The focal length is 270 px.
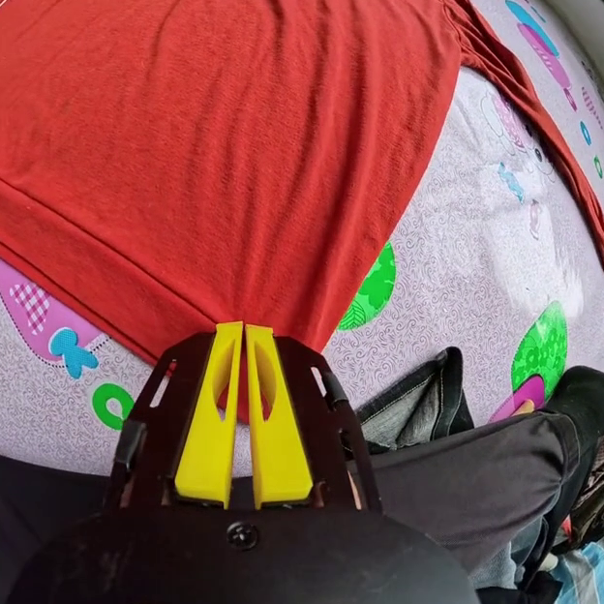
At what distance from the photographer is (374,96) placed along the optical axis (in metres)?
0.229

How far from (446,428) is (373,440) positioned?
100 mm

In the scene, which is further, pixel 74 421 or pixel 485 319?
pixel 485 319

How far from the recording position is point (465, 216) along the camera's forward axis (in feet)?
0.906

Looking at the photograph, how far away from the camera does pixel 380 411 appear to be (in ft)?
0.919

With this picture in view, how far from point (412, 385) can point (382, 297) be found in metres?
0.103

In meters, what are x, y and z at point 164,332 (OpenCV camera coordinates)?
(-0.123, 0.027, 0.222)

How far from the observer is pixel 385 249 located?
260mm

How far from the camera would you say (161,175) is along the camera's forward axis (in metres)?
0.202

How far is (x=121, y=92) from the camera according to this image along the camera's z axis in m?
0.180

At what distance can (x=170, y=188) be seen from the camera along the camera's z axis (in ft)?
0.676

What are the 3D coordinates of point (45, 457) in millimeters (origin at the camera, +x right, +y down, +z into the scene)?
(-322, 201, 205)

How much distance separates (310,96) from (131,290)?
0.812 feet

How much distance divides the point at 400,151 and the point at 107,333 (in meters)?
0.336

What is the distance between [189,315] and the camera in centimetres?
22.2

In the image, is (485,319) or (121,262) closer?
(121,262)

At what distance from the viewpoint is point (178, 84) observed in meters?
0.193

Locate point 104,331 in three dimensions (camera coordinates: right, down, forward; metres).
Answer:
(-0.188, 0.026, 0.212)

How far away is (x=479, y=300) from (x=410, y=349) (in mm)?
110

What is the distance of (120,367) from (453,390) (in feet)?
1.157

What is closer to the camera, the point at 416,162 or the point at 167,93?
the point at 167,93
